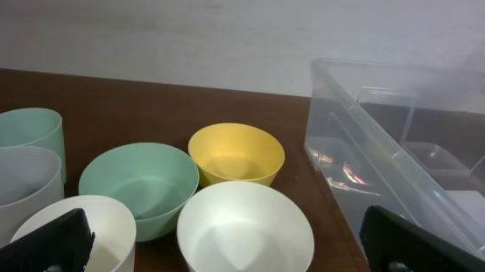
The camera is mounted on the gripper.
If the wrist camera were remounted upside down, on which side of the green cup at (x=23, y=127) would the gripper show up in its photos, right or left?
left
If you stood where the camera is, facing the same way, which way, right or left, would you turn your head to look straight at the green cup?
left
